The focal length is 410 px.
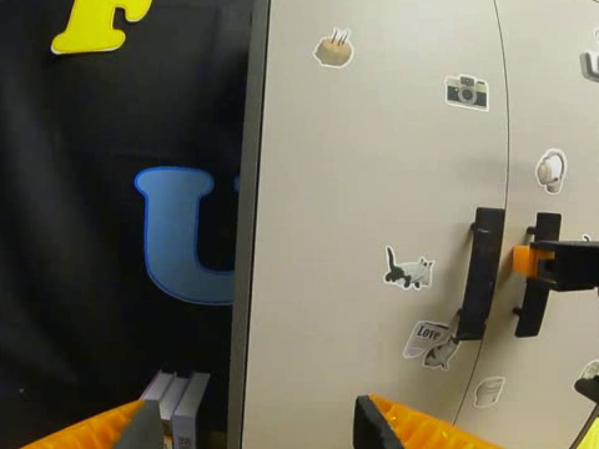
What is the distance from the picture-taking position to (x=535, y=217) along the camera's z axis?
376 mm

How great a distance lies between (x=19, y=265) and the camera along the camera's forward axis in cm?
70.9

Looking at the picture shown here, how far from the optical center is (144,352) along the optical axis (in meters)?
0.785

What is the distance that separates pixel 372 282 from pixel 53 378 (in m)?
0.837

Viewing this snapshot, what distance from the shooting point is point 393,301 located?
15.11 inches

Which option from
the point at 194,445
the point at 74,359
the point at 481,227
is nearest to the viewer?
the point at 481,227

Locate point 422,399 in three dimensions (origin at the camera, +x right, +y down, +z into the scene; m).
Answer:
(0.143, 0.222, 0.396)

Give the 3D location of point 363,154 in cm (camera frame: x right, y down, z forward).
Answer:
(6.2, -7.5, 36.9)

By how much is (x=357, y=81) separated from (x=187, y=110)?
478 mm

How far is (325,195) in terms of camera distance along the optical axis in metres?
0.372

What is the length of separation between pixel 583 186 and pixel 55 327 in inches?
39.27

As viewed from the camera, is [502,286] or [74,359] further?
[74,359]

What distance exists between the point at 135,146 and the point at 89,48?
0.919 feet

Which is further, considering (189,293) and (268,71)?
(189,293)

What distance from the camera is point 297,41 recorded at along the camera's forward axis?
35.5cm

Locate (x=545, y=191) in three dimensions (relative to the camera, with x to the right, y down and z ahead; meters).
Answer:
(0.269, -0.039, 0.373)

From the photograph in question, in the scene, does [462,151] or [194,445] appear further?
[194,445]

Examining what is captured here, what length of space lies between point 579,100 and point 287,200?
0.372 meters

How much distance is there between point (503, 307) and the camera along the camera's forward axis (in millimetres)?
382

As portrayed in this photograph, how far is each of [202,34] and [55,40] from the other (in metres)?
0.336

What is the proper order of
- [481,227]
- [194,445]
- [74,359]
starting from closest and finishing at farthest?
[481,227] → [194,445] → [74,359]

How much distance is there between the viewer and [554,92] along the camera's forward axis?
14.32 inches

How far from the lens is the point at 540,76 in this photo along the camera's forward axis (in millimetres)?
362
